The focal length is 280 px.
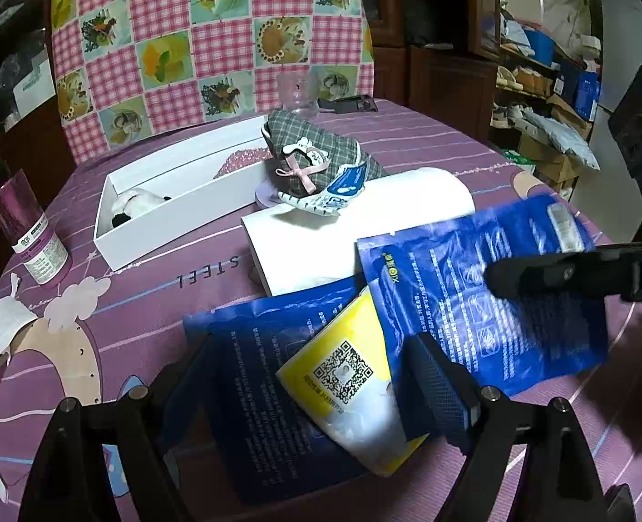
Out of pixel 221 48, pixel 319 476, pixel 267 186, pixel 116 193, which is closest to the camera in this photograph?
pixel 319 476

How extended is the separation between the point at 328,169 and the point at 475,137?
0.88m

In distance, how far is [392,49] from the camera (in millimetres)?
543

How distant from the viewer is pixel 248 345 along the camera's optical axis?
0.11 meters

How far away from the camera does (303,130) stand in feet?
0.68

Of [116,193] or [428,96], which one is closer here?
[116,193]

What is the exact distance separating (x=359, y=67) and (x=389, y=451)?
708mm

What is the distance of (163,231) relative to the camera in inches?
8.81

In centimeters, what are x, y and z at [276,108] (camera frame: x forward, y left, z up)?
(57.7, 10.2, 35.8)

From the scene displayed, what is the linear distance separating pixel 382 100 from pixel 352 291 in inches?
25.01

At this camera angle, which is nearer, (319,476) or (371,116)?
(319,476)

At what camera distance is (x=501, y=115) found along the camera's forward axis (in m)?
0.84

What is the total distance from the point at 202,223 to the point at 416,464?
9.94 inches

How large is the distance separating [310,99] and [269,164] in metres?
0.30

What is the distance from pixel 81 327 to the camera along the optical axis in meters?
0.16

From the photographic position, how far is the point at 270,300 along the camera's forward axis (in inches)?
4.88

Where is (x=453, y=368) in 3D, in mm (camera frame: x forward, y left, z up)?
(85, -47, -38)

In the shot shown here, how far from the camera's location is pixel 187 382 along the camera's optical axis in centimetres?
7.8

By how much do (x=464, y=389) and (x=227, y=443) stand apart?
0.10m

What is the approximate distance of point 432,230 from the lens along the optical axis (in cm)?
12.9

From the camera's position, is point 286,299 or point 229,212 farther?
point 229,212

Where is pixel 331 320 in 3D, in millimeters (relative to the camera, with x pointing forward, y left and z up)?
(116, -5, -25)

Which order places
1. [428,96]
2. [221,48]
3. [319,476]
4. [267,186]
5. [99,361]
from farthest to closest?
[428,96] → [221,48] → [267,186] → [99,361] → [319,476]
